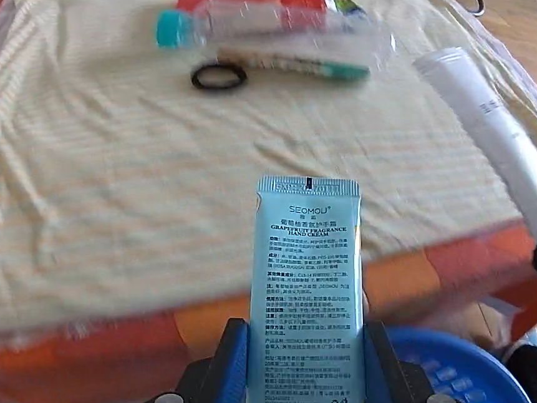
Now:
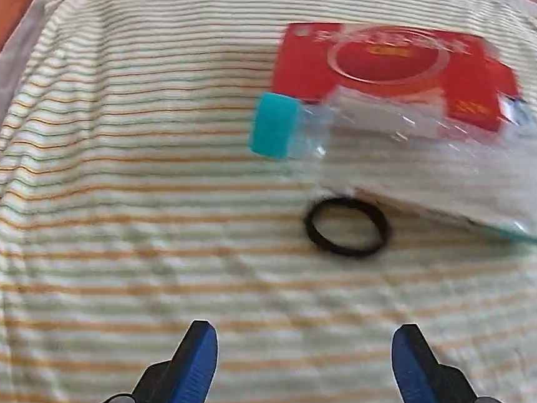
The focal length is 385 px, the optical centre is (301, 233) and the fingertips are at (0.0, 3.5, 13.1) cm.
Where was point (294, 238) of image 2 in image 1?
[185, 86]
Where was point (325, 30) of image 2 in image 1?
out of view
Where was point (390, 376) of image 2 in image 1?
[251, 150]
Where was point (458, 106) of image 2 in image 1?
[290, 4]
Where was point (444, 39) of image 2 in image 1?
out of view
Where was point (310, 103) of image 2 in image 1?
[188, 10]
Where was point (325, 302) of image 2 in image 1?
[206, 115]
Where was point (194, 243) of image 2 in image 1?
[124, 98]
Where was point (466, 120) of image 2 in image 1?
[296, 10]
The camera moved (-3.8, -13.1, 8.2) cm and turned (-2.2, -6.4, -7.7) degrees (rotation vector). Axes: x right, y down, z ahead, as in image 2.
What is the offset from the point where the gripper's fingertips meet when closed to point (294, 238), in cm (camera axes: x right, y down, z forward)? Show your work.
In image 1: (185, 86)
Lens distortion: too large to triangulate
Estimated depth ~ 18.7 cm
Right of the camera = (x - centre x) * depth / focal length = (294 - 301) * 18.7 / 385 = -0.3 cm
Down from the camera = (y - centre y) * depth / focal length = (238 - 233) * 18.7 / 385 = 0.2 cm
From the fingertips = (right, down, depth) - fingertips = (-0.3, 0.2, 18.7) - (0.0, 3.5, 13.1) = (-0.3, -3.3, 5.6) cm
Between the fingers? no
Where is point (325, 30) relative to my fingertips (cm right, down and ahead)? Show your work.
In image 1: out of view, so can't triangulate
Estimated depth ~ 22.2 cm
Right of the camera ~ 1.5 cm
Down from the camera ~ -13.0 cm
From the fingertips = (right, down, depth) - fingertips = (1.5, -13.0, 22.2) - (0.0, 3.5, 13.1) = (1.5, -16.5, 9.1) cm
Between the fingers? no
